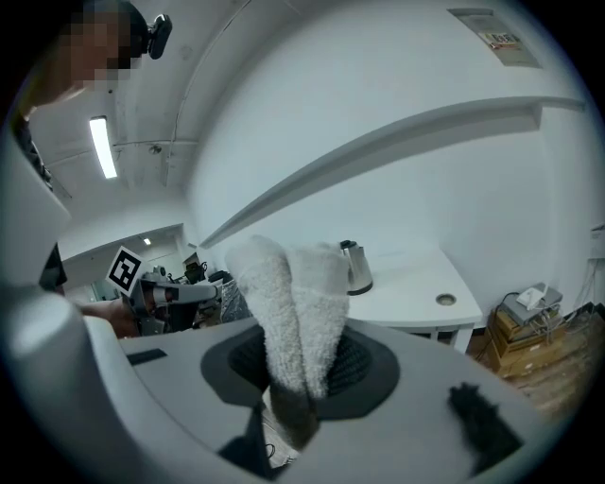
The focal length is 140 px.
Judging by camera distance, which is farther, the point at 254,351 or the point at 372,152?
the point at 372,152

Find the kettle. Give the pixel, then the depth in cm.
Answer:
[354, 267], 54.6 cm

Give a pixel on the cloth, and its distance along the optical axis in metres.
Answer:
[295, 307], 0.073 metres

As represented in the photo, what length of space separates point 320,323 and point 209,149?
2.39 metres

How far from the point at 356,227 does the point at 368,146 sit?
20.28 inches

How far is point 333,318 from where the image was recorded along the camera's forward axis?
6.9cm

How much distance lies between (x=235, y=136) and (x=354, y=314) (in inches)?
68.33

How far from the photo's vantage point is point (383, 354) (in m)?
0.05

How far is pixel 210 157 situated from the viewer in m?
1.60

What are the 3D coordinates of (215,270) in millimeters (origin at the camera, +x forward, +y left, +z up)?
(2927, 2000, -680)

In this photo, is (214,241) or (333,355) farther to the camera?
(214,241)

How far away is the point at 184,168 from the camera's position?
231.1 centimetres

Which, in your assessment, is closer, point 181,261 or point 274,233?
point 274,233

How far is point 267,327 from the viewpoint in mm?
70

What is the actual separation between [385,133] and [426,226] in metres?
0.56

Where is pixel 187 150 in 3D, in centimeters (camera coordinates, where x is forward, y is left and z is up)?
(187.7, 204.7, 160.5)

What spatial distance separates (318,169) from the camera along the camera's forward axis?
3.114 ft

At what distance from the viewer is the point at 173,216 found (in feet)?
8.41

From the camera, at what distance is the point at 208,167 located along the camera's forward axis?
167.9 cm
